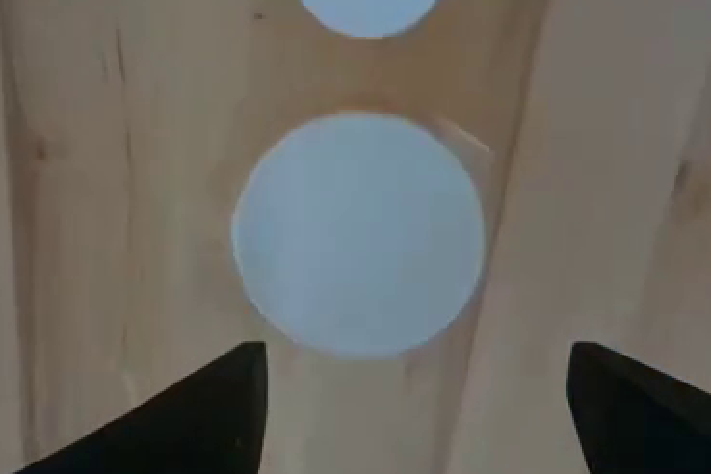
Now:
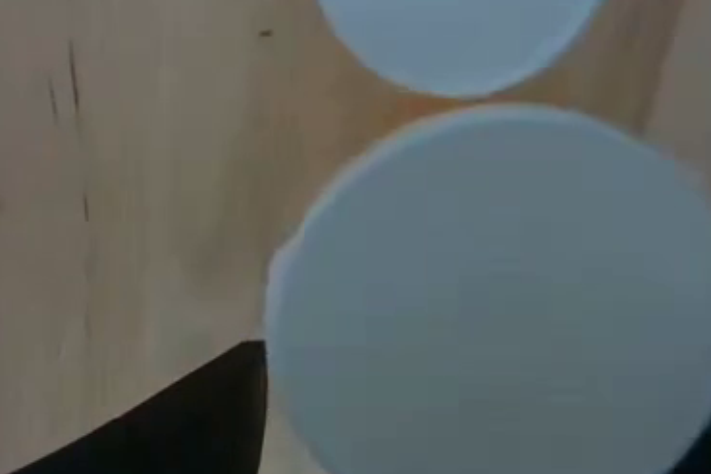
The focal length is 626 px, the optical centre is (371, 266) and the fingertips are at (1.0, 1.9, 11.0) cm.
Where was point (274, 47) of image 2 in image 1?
[266, 26]
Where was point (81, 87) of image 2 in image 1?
[126, 64]
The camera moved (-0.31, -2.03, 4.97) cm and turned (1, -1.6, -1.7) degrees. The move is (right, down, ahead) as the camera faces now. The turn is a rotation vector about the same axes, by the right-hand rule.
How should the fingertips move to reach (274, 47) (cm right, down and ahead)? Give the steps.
Match in image 1: (266, 26)
Lens distortion: small, but the shift is too small to rely on once the turn is undone
Depth: about 11.8 cm
Right of the camera = (x - centre x) * depth / focal length = (274 - 371) * 11.8 / 626 = -1.8 cm
Down from the camera = (y - centre y) * depth / focal length = (47 - 266) * 11.8 / 626 = -4.1 cm
From the fingertips = (right, down, depth) - fingertips = (-1.8, -4.1, 11.8) - (1.0, 1.9, 11.0) = (-2.8, -6.0, 0.8) cm
Between the fingers? no
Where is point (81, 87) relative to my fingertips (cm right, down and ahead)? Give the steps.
Match in image 1: (126, 64)
Lens distortion: small
Without the rotation = (126, 64) rotated by (-1, 1.6, 1.7) degrees = (153, 71)
Shift in x = 153 - 81 = 72 px
Pixels from centre = 153 - 371 = -218 px
Depth = (focal length * move right - pixels from centre * move ahead) / shift = (626 * (-0.31) - (-218) * 4.97) / 72 = (-194.06 - (-1083.46)) / 72 = 889.4 / 72 = 12.4 cm
Right of the camera = (x - centre x) * depth / focal length = (81 - 371) * 12.4 / 626 = -5.7 cm
Down from the camera = (y - centre y) * depth / focal length = (87 - 266) * 12.4 / 626 = -3.5 cm
From the fingertips = (right, down, depth) - fingertips = (-5.7, -3.5, 12.4) - (1.0, 1.9, 11.0) = (-6.7, -5.4, 1.4) cm
Between the fingers? no
